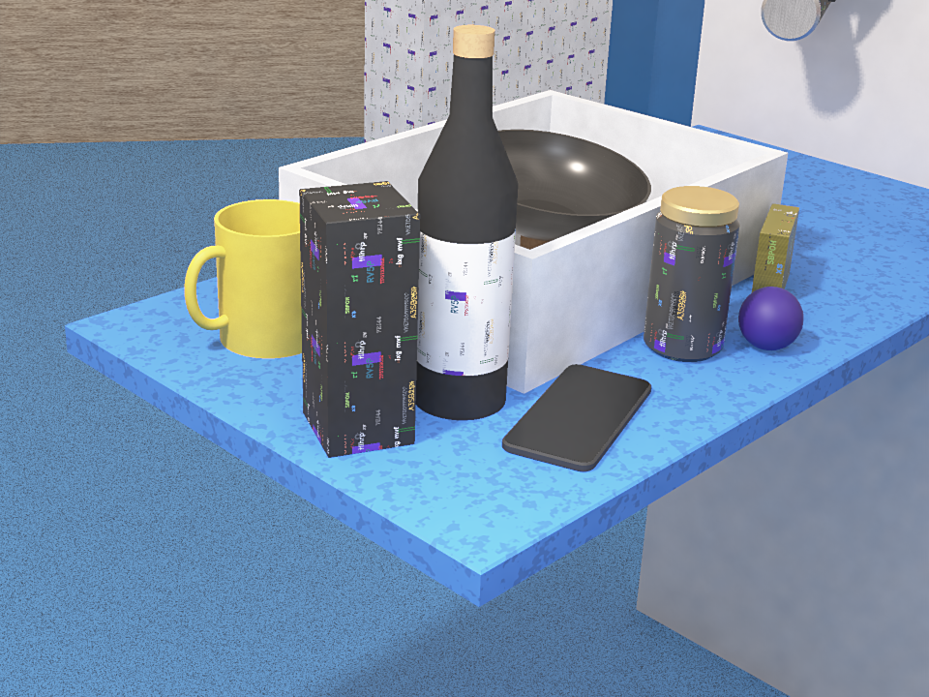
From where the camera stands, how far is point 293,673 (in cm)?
203.3

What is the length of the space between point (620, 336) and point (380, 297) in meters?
0.31

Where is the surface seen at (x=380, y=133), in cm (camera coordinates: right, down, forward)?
(-15.5, -39.9, 252.6)

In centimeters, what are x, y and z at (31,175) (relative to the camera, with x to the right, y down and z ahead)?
(-126.0, -50.3, 396.1)

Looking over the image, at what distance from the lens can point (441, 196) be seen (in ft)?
3.29

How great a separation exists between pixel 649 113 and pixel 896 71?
1.71 meters

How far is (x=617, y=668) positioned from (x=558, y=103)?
3.138ft

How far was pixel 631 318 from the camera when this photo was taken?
1.22 m

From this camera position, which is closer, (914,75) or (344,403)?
(344,403)

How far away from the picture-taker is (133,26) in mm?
4128

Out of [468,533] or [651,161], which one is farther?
[651,161]

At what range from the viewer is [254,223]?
119.8 cm

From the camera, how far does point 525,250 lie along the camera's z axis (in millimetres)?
1088

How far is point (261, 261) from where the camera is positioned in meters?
1.12

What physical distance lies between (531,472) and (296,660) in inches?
45.44

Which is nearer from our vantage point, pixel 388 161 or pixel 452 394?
pixel 452 394

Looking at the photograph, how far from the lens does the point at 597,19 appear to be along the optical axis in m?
2.70

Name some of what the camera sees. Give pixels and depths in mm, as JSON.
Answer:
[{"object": "bowl", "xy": [569, 182], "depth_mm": 1391}, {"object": "mug", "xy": [254, 279], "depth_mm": 1132}]
